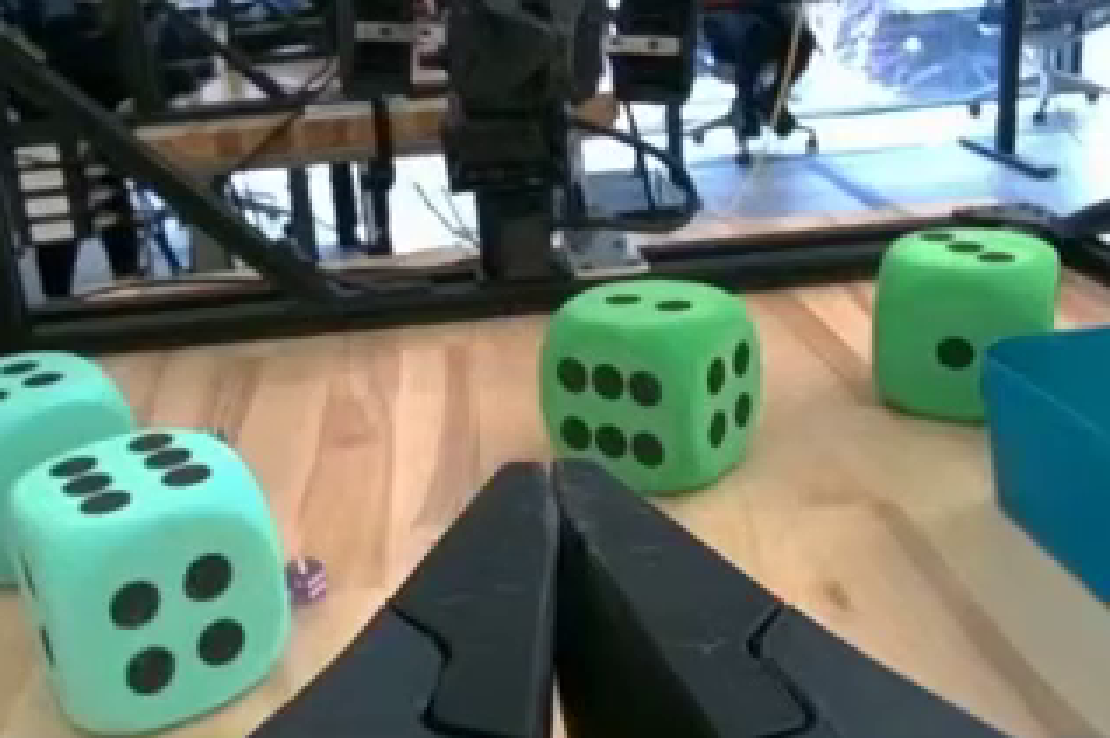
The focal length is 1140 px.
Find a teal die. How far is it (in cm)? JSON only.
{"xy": [141, 515], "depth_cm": 37.0}
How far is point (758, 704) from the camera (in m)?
0.06
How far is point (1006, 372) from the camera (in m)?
0.45
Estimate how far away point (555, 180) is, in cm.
76.2
